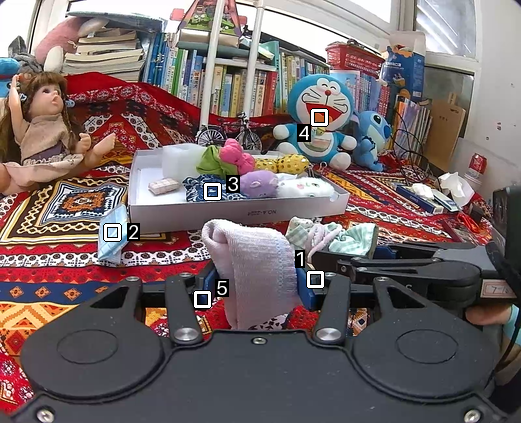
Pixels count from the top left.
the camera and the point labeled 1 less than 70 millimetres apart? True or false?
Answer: False
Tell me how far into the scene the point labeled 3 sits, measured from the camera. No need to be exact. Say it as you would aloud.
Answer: Two hundred eighty-three millimetres
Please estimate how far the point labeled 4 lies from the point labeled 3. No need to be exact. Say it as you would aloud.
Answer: Three hundred ninety-one millimetres
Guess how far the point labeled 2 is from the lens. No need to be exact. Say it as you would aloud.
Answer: One hundred ninety-three millimetres
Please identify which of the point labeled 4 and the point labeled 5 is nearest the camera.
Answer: The point labeled 5
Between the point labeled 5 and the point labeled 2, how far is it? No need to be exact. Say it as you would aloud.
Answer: One hundred forty-seven millimetres
